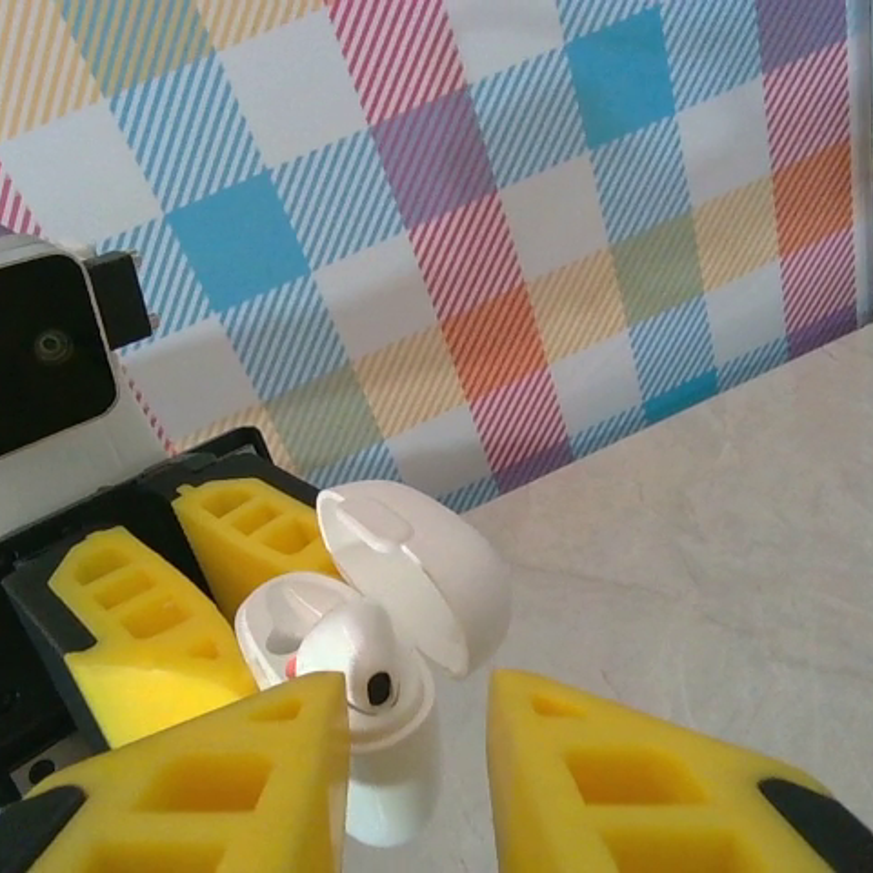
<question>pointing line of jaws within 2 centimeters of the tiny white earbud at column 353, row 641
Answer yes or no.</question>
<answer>Yes</answer>
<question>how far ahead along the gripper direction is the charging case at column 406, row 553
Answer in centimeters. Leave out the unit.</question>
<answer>2</answer>
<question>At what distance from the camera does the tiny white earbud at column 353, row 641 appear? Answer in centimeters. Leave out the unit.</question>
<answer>10</answer>
